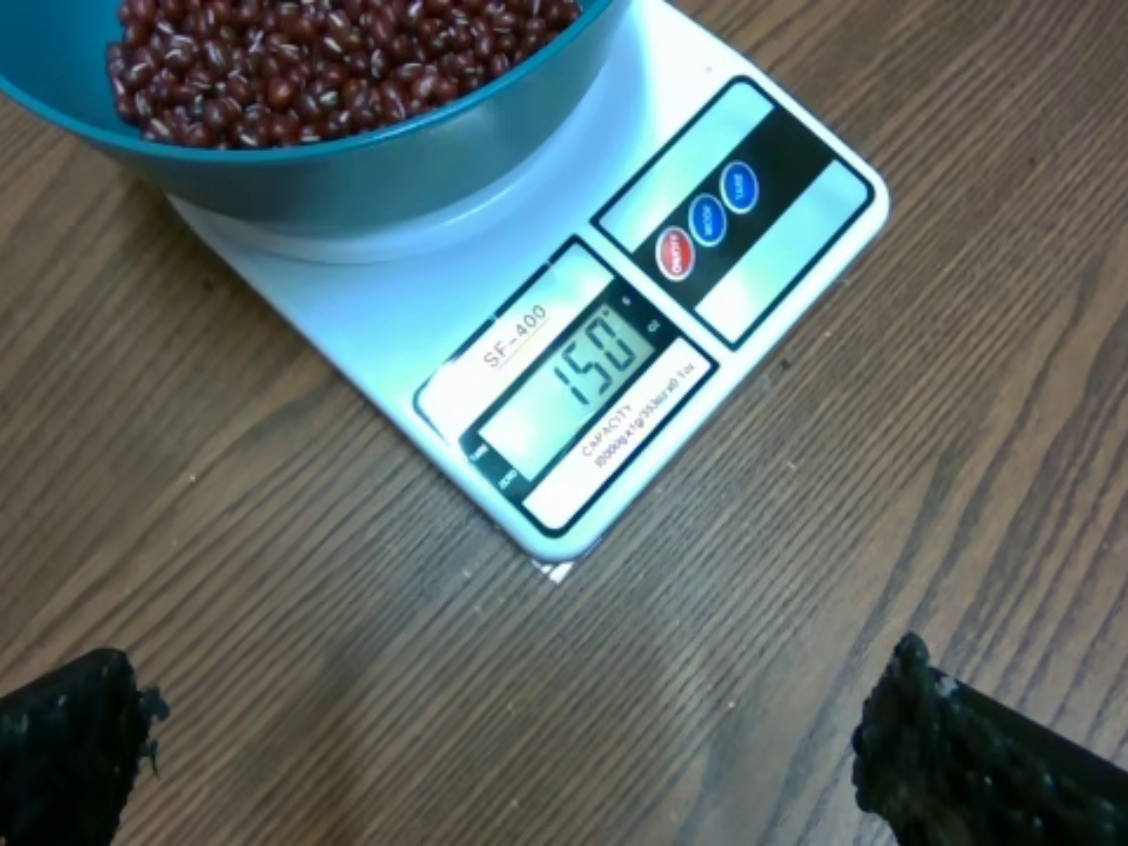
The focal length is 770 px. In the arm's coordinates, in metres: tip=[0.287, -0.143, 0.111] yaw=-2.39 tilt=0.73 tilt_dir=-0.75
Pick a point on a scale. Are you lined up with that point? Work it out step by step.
Scale: at (548, 320)
Spot straight below the gripper: (541, 663)
Offset right in the image: about 0.003 m
Offset up in the image: about 0.092 m
Image right, in the arm's axes = (cos(yaw), sin(yaw)) = (cos(-2.39), sin(-2.39)) = (-0.731, -0.683)
Image up, in the arm's axes = (-sin(yaw), cos(yaw)) = (0.683, -0.731)
Move = offset right * image right + offset up * image up = 0.003 * (-0.731, -0.683) + 0.092 * (0.683, -0.731) = (0.061, -0.069) m
Target = tip + move = (0.287, -0.143) + (0.061, -0.069) = (0.348, -0.212) m
Distance to move = sqrt(0.061^2 + (-0.069)^2) = 0.092 m
Lined up (within 0.02 m)? 0.092 >= 0.02, so no
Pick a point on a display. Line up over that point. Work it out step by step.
Display: at (595, 360)
Spot straight below the gripper: (541, 663)
Offset right in the image: about 0.016 m
Offset up in the image: about 0.081 m
Image right, in the arm's axes = (cos(yaw), sin(yaw)) = (cos(-2.39), sin(-2.39)) = (-0.731, -0.683)
Image up, in the arm's axes = (-sin(yaw), cos(yaw)) = (0.683, -0.731)
Move = offset right * image right + offset up * image up = 0.016 * (-0.731, -0.683) + 0.081 * (0.683, -0.731) = (0.044, -0.070) m
Target = tip + move = (0.287, -0.143) + (0.044, -0.070) = (0.331, -0.213) m
Distance to move = sqrt(0.044^2 + (-0.070)^2) = 0.083 m
Lined up before moving (within 0.02 m)? 0.083 >= 0.02, so no
